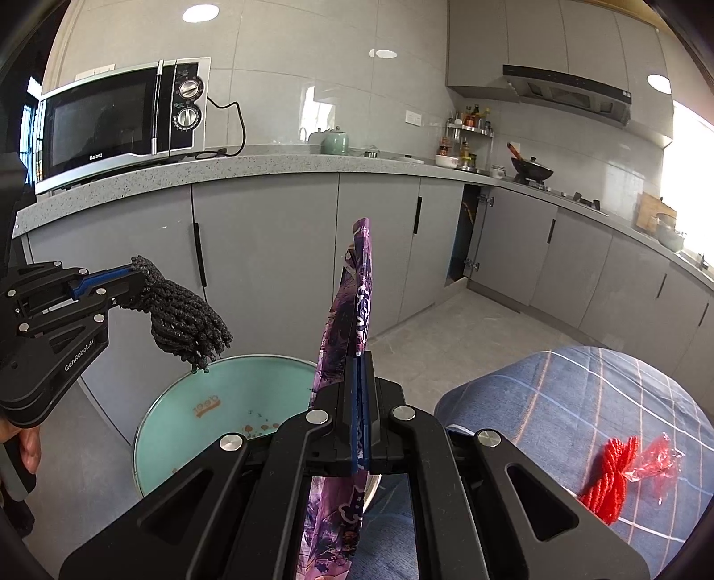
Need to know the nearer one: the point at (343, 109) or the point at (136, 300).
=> the point at (136, 300)
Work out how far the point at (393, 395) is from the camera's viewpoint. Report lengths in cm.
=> 9.0 cm
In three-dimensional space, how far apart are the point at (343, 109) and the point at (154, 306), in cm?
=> 143.7 cm
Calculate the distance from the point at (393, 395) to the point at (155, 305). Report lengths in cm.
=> 16.4 cm
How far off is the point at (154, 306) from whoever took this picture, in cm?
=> 15.2 cm
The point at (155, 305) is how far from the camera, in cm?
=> 15.3 cm
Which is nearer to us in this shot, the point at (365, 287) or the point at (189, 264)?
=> the point at (365, 287)
